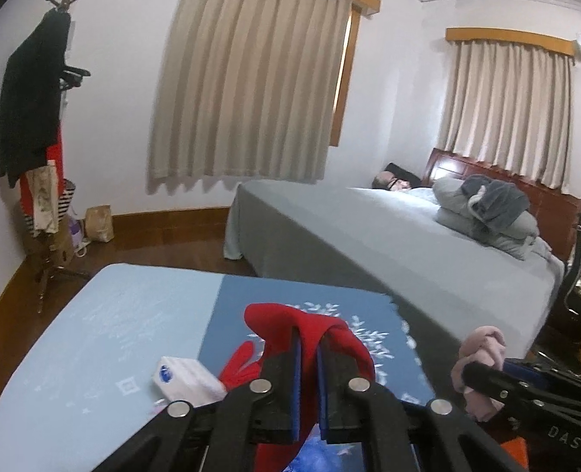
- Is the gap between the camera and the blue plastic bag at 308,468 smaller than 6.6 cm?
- No.
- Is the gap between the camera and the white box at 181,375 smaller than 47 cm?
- Yes.
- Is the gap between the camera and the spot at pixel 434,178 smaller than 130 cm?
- No.
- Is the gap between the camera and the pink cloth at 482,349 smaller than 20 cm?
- Yes.
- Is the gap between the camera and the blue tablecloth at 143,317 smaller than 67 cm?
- Yes.
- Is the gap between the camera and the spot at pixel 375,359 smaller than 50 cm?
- Yes.
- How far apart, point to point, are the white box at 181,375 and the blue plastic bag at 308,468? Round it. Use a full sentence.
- The blue plastic bag at 308,468 lies at a distance from the white box at 181,375 of about 14 cm.
